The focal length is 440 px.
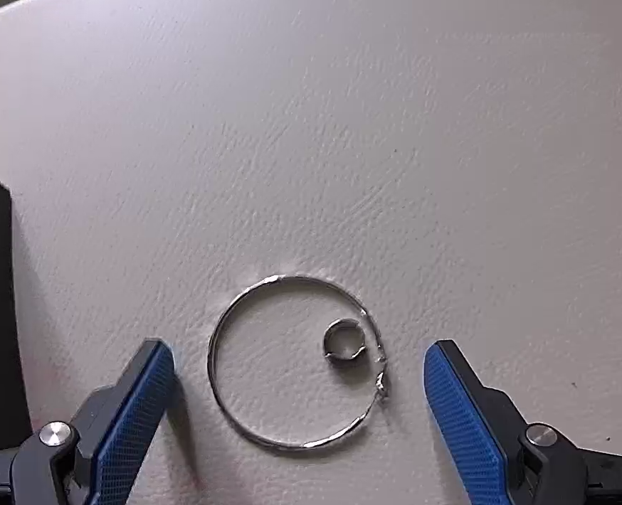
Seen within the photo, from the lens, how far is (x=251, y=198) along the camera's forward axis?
0.434 feet

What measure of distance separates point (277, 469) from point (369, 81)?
0.128 m

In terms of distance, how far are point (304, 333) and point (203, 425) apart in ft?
0.128

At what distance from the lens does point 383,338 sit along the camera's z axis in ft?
0.400

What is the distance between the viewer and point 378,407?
0.117 meters

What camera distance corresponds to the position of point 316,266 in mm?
127

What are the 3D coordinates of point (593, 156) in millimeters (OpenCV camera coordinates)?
(108, -35, 139)

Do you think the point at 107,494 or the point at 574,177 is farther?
the point at 574,177

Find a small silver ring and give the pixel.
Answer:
(344,340)

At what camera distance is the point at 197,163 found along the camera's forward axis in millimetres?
135

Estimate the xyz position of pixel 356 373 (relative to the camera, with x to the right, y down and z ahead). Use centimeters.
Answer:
(1.3, 3.4, 11.9)

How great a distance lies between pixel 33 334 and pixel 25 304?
0.036 feet

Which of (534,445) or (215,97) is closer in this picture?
(534,445)

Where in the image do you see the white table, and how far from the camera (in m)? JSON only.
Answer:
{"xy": [364, 107], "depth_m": 0.142}

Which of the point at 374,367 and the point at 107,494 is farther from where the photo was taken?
the point at 374,367

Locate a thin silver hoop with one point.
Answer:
(297,361)

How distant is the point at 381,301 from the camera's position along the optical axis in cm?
12.5

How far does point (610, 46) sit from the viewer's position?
0.155 meters

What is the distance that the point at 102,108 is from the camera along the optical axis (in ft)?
0.461

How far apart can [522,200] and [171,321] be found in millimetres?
118
